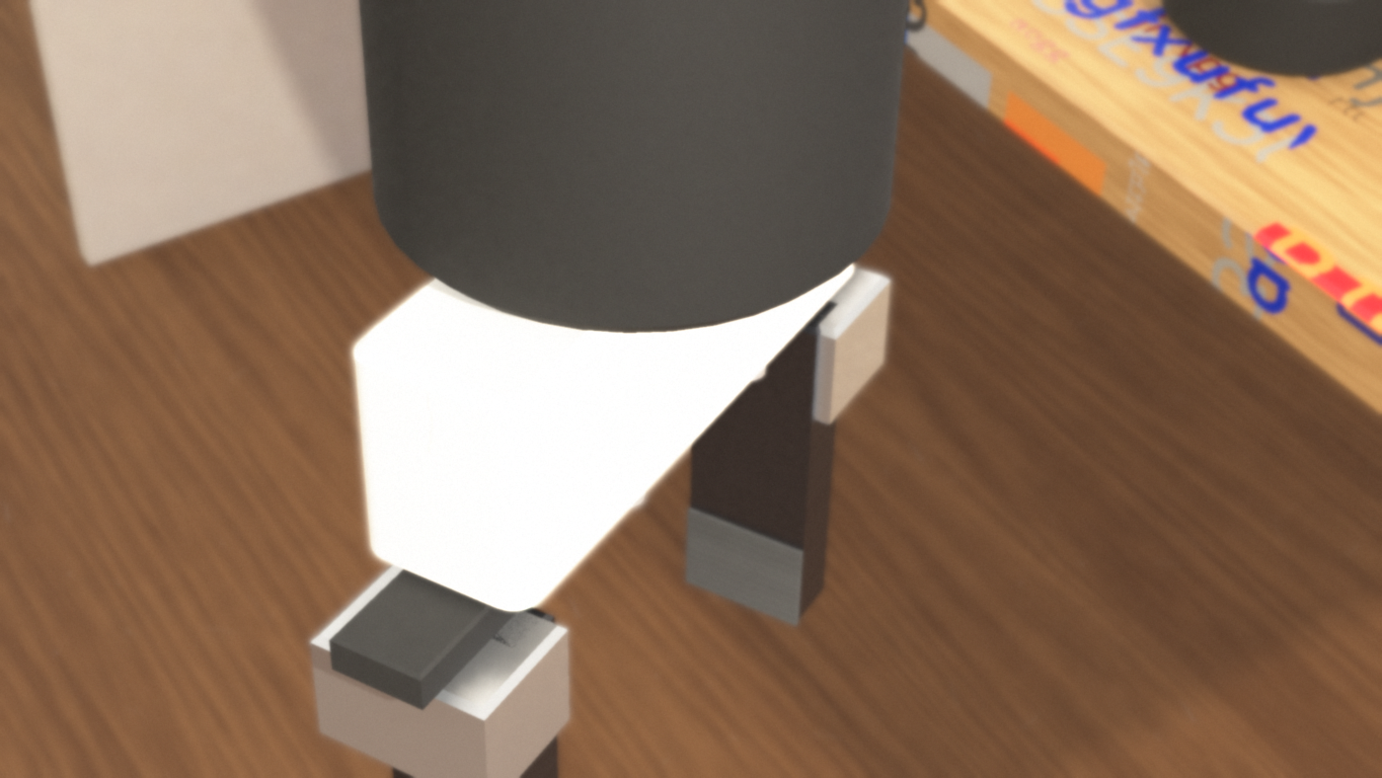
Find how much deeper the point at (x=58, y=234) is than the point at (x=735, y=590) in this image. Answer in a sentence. It's 1641 mm deeper.
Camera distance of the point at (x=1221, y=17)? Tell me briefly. 723 mm, roughly.
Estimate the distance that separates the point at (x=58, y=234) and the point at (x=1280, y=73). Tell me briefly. Close to 1505 mm.
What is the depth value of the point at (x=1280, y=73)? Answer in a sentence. I'd say 726 mm.
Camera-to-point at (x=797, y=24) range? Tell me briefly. Around 252 mm.
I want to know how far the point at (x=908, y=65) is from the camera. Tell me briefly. Roughly 2256 mm from the viewpoint.
